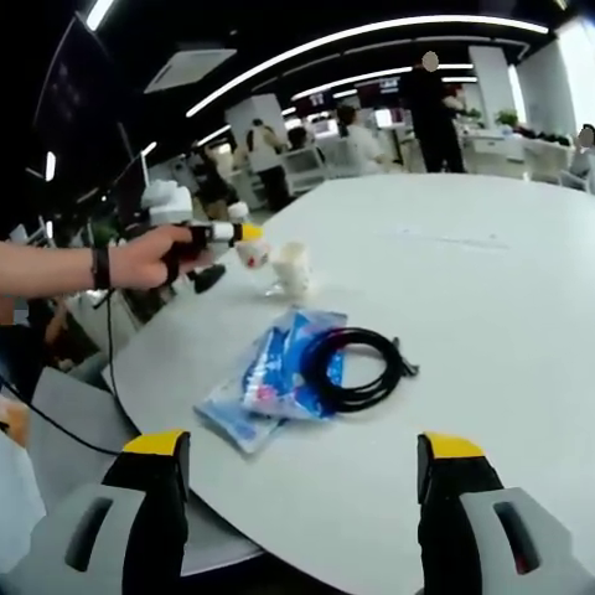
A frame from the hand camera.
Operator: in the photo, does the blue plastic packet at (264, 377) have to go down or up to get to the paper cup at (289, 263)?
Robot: Up.
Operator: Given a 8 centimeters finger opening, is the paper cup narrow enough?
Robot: Yes.
